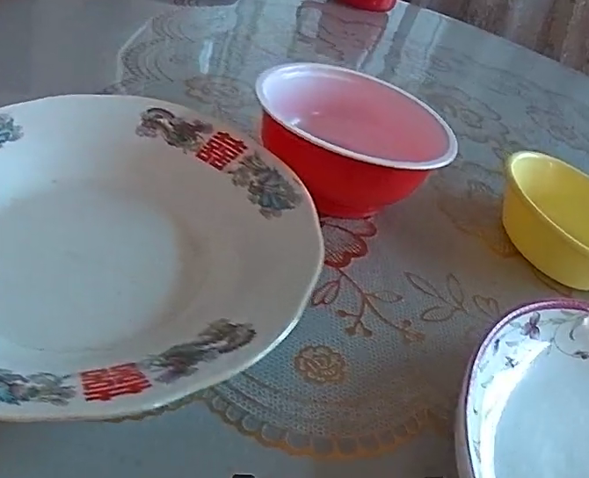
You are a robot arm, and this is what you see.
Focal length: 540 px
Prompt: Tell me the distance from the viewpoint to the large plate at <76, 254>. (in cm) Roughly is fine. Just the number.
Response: 23

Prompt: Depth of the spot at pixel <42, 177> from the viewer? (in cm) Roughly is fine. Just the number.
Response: 25

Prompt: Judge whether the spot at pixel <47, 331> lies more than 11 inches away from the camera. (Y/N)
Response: N

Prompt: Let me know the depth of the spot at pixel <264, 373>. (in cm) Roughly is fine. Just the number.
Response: 21

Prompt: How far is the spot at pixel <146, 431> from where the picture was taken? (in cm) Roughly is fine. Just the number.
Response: 18

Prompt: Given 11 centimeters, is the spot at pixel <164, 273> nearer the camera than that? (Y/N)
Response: N

